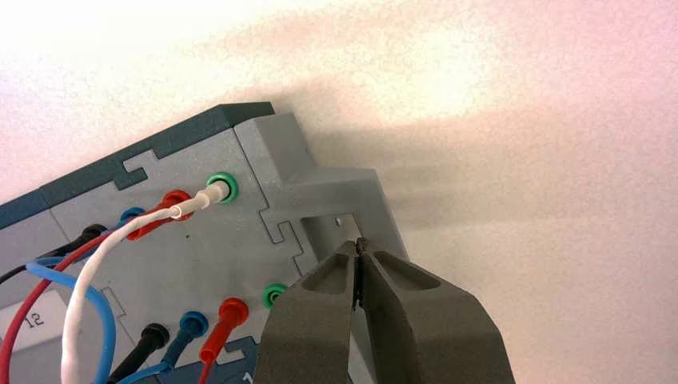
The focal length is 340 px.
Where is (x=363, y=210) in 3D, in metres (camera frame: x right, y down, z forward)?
(0.011, 0.009, 0.151)

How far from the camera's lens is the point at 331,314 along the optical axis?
0.245ft

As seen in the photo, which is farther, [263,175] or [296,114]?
[296,114]

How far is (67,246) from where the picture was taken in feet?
0.522

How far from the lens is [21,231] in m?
0.171

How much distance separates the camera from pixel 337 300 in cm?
8.1

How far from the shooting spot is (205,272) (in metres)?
0.165

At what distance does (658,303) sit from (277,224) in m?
0.274

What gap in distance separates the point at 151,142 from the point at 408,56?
0.508 feet

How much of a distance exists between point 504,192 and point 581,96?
74mm

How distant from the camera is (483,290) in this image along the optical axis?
24.7 cm

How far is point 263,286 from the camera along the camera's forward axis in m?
0.163

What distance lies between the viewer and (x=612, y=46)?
20.2 cm

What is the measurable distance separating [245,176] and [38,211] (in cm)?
11.0

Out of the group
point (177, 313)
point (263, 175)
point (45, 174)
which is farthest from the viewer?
point (45, 174)

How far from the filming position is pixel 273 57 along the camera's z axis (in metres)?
0.220

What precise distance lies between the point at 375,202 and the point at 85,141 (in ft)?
0.731

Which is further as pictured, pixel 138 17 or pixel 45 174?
pixel 45 174

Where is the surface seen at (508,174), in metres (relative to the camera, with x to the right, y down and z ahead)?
(0.114, -0.010, 0.225)

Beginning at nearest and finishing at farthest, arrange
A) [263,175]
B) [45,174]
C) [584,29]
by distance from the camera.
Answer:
[263,175]
[584,29]
[45,174]

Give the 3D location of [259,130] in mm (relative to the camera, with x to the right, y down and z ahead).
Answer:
(-33, -25, 145)

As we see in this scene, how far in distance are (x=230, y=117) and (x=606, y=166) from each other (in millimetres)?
233

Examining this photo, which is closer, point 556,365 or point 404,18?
point 404,18
